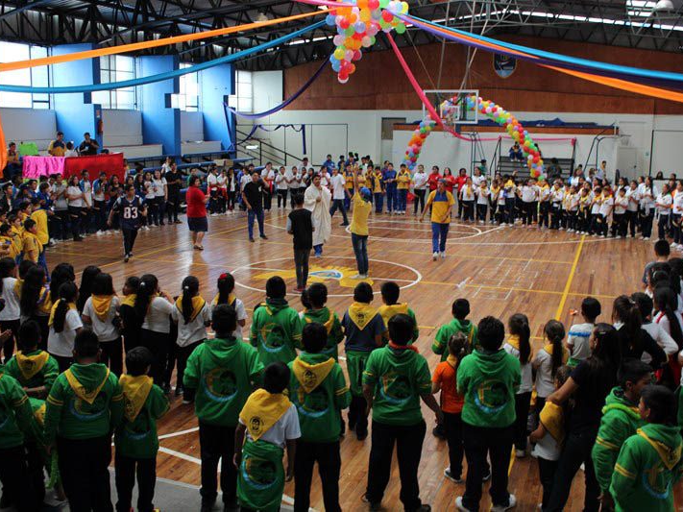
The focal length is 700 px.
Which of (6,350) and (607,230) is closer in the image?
(6,350)

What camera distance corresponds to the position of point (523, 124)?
27688 mm

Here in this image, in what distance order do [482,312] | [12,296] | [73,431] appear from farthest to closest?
[482,312]
[12,296]
[73,431]

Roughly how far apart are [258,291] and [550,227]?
10627mm

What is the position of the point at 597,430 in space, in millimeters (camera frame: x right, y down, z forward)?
(1658, 1130, 4524)

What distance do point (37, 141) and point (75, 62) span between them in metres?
2.81

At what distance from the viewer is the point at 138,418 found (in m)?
4.54

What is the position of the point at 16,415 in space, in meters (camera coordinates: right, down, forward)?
(-2.07, 1.02, 4.47)

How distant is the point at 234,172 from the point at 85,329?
19.5 meters

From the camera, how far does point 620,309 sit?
17.6ft

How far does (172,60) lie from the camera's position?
2678 centimetres

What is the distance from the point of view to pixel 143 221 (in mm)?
19214

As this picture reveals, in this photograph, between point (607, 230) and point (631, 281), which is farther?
point (607, 230)

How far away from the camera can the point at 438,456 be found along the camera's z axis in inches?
238

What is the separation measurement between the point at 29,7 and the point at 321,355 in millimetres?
16412

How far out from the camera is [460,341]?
5194mm

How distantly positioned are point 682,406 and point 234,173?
19181 mm

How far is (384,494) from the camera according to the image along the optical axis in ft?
17.6

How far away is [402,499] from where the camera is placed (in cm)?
496

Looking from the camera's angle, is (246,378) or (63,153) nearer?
(246,378)

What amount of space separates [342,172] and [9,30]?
10.9 meters

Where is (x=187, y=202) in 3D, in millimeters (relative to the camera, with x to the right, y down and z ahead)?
(-3317, -1161, 15124)

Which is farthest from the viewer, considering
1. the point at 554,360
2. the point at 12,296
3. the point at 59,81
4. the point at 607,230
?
the point at 59,81
